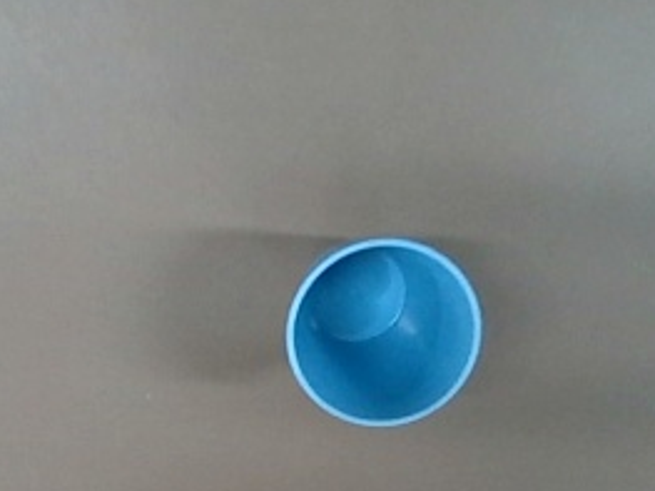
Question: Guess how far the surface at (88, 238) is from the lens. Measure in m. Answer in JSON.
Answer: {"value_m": 0.509}

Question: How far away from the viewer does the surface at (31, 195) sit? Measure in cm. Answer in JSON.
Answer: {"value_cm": 50.3}

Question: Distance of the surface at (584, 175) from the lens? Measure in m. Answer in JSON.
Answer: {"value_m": 0.537}

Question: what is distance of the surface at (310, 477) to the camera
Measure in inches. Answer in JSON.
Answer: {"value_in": 21.3}

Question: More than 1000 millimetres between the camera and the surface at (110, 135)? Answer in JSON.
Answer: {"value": false}

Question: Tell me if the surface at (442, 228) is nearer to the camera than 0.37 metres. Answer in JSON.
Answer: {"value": false}

